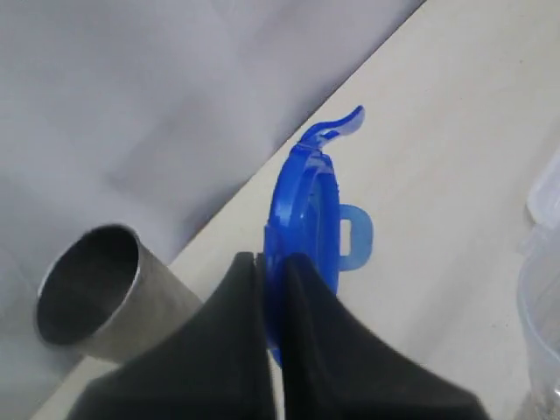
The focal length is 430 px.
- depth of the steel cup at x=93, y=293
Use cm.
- 33.8 centimetres or so.
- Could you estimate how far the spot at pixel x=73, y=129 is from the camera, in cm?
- 36.0 centimetres, roughly.
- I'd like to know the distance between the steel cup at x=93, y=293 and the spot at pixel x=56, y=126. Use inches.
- It's about 5.4 inches.
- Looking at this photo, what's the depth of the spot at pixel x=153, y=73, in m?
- About 0.384 metres.
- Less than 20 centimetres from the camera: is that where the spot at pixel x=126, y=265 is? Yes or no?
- no
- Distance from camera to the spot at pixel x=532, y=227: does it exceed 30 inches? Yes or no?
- no
